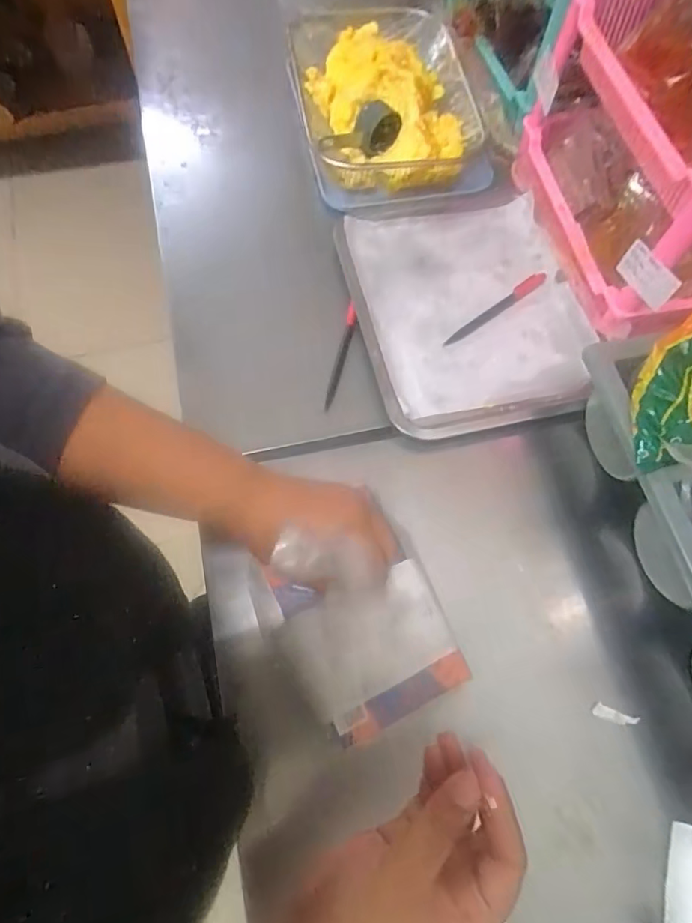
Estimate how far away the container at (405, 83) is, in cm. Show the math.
Edges: (363, 9), (404, 204)
True span: about 24.6 cm
Span in the image = sqrt((404 - 363)^2 + (204 - 9)^2) = 199 px
Focal length: about 530 px
Depth = focal length * true span / span in the image = 530 * 24.6 / 199 = 65.5 cm
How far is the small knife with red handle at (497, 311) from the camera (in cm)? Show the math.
Edges: (444, 346), (545, 274)
True span: about 13.7 cm
Span in the image = sqrt((545 - 444)^2 + (346 - 274)^2) = 124 px
Depth = focal length * true span / span in the image = 530 * 13.7 / 124 = 58.6 cm
